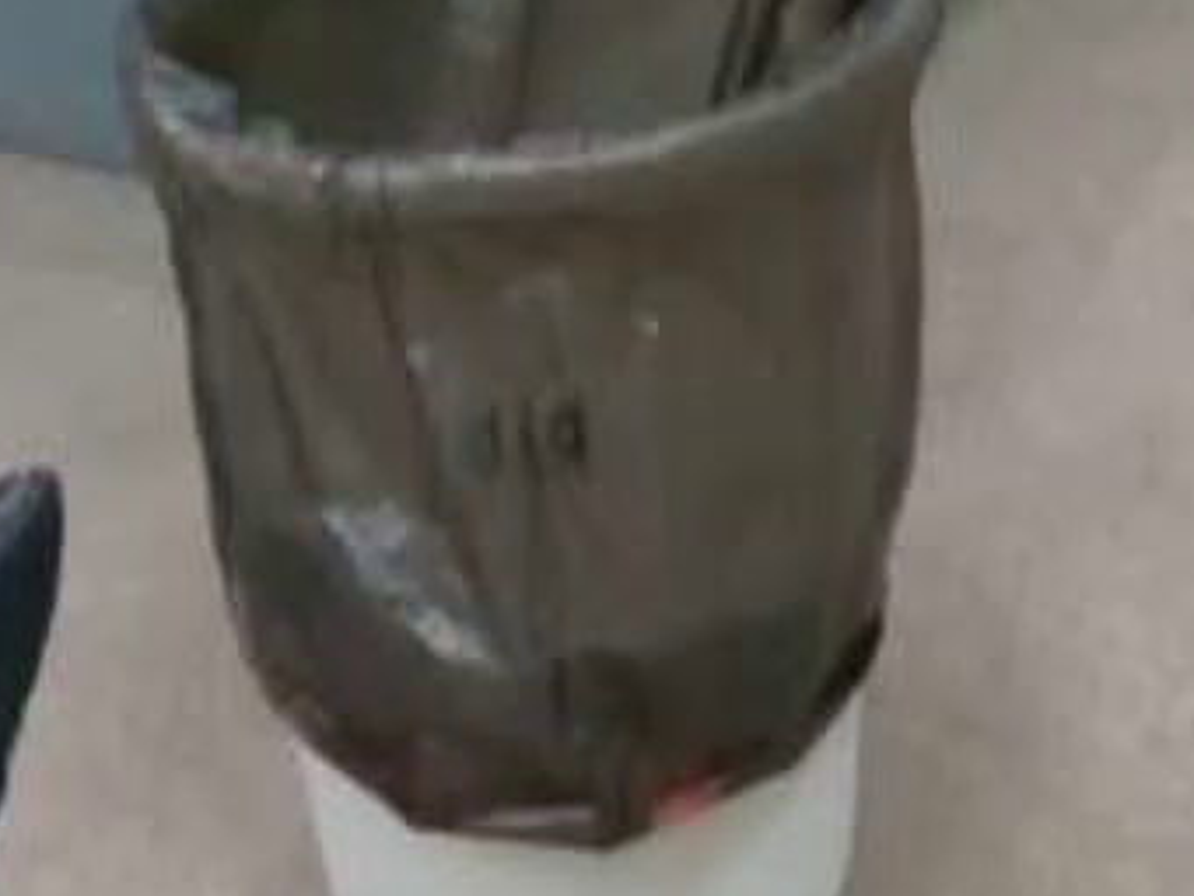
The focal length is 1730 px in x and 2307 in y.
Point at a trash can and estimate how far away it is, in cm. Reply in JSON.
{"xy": [474, 635], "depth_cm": 46.6}
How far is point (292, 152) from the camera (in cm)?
44.3
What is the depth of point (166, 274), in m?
1.083
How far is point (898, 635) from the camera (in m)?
0.732
